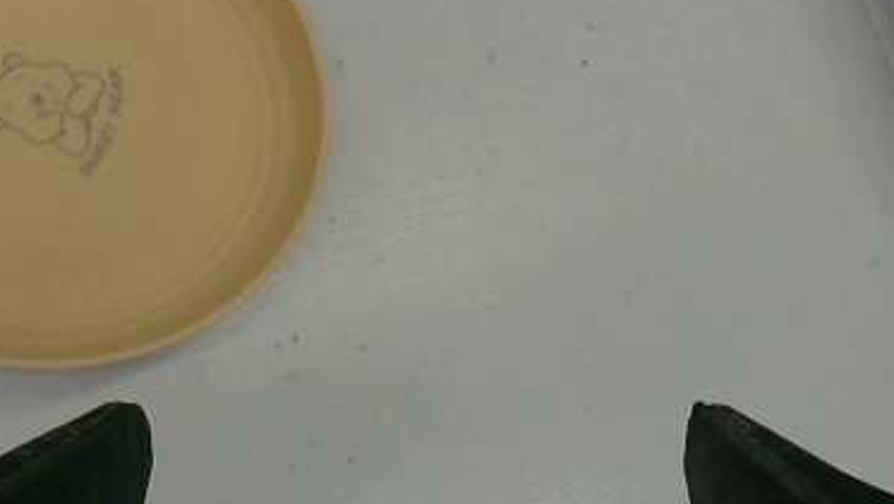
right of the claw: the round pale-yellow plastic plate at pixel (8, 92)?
Nope.
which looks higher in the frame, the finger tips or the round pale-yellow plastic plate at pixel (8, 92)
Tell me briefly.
In the frame, the round pale-yellow plastic plate at pixel (8, 92) appears higher than the finger tips.
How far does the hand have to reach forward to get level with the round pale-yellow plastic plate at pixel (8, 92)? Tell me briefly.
Around 19.8 centimeters to go.
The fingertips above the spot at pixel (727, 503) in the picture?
Yep.
